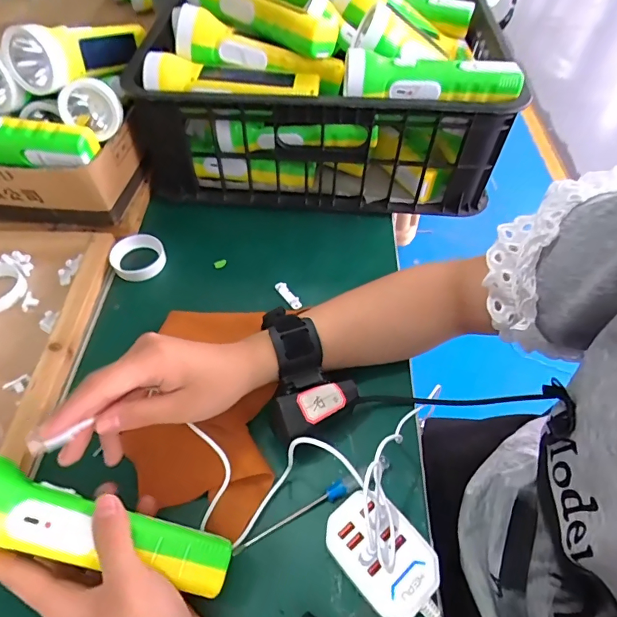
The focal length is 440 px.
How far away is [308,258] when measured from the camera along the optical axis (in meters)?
0.566

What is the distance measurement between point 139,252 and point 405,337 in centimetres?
29.9

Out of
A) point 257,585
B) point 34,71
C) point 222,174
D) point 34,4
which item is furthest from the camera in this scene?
point 34,4

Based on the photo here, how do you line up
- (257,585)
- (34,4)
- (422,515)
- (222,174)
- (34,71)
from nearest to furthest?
1. (257,585)
2. (422,515)
3. (34,71)
4. (222,174)
5. (34,4)

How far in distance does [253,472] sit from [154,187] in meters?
0.361

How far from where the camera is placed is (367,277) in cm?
57.5

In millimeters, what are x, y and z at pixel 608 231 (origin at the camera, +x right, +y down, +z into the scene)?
(182, -47, 264)

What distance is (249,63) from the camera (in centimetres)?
44.3

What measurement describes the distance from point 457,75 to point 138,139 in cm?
33.7

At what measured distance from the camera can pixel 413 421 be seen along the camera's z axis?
36.6 cm

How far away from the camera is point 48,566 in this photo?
24.5 cm

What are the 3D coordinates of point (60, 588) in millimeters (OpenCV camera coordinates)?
(-136, 154, 240)

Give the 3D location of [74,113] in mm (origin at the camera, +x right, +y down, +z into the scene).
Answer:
(-224, -187, 418)

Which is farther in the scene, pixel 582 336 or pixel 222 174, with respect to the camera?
pixel 222 174

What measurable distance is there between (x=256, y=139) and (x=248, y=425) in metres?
0.293

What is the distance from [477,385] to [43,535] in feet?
1.586

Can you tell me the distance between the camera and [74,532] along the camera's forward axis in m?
0.247

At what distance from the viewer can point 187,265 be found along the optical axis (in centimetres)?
58.4

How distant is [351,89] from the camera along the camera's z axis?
42.6cm

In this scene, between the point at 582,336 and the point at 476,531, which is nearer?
the point at 582,336

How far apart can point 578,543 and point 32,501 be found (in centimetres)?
31.4

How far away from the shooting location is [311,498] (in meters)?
0.329

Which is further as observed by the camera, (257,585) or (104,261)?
(104,261)
